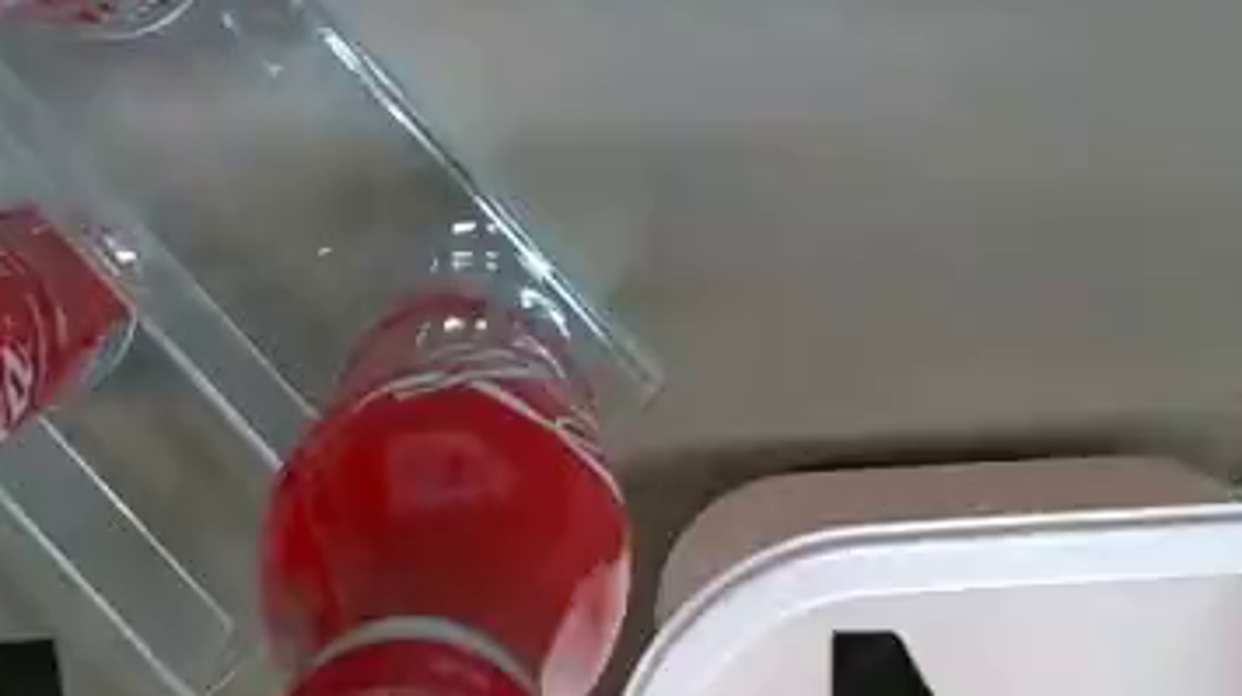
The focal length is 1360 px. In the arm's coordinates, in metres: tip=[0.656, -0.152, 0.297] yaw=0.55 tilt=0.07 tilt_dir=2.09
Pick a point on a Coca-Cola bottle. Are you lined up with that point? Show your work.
Coca-Cola bottle: at (425, 655)
Going straight down, the gripper lands at: (458, 648)
Gap right in the image ≈ -0.001 m
Gap up in the image ≈ 0.011 m
Image right, in the arm's axes = (cos(yaw), sin(yaw)) = (cos(0.55), sin(0.55)) = (0.853, 0.523)
Image up, in the arm's axes = (-sin(yaw), cos(yaw)) = (-0.523, 0.853)
Move = gap right * image right + gap up * image up = -0.001 * (0.853, 0.523) + 0.011 * (-0.523, 0.853) = (-0.007, 0.009) m
Goal = tip + move = (0.656, -0.152) + (-0.007, 0.009) = (0.649, -0.143) m
Length of the move = sqrt((-0.007)^2 + 0.009^2) = 0.011 m
Lined up (within 0.02 m)? 0.011 < 0.02, so yes
